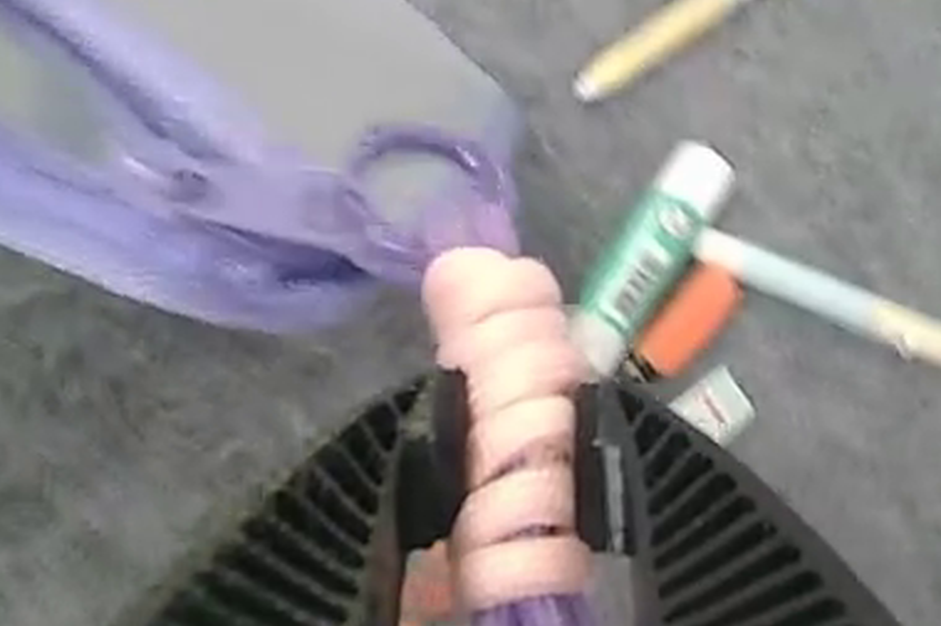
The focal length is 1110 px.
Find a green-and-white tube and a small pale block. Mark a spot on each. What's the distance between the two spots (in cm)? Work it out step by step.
Green-and-white tube: pixel (645, 265), depth ≈ 32.5 cm
Small pale block: pixel (714, 407), depth ≈ 32.2 cm
Difference in the image plane ≈ 4.5 cm
Depth difference = 32.5 - 32.2 = 0.3 cm
Straight-line distance = √(difference in the image plane² + depth difference²) = √(4.5² + 0.3²) = 4.5 cm
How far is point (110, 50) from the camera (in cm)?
17.0
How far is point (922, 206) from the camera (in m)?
0.388
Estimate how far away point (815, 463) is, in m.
0.341
